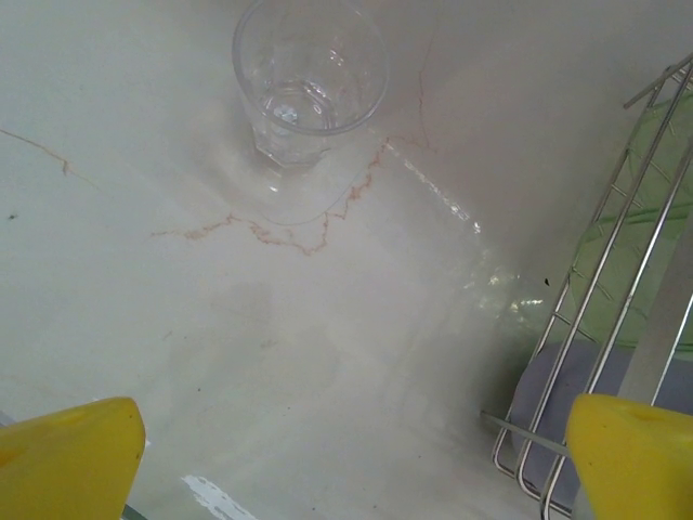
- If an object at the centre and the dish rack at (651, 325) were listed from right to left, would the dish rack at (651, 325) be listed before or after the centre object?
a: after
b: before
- b: before
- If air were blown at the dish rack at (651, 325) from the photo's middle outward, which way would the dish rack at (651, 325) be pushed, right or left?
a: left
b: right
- b: right
